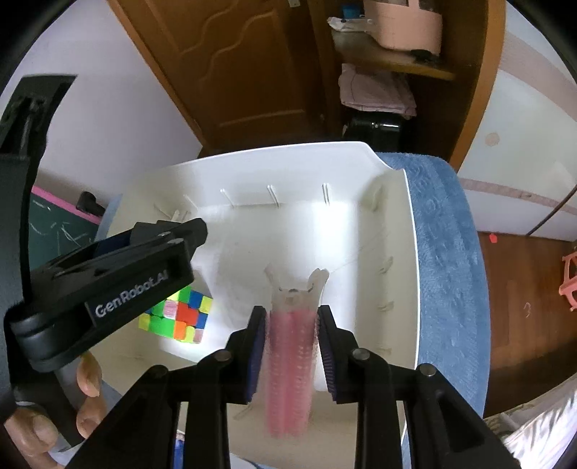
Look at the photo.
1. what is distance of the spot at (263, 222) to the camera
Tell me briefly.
Looks like 24.3 centimetres.
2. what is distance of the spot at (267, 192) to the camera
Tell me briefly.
Looks like 22.8 centimetres.
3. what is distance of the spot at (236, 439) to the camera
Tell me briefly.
Looks like 11.1 centimetres.
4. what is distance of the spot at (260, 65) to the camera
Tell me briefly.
Looks like 74.0 centimetres.
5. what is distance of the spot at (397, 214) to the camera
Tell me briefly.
Looks like 15.0 centimetres.
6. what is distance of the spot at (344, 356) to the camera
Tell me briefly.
Looks like 7.5 centimetres.
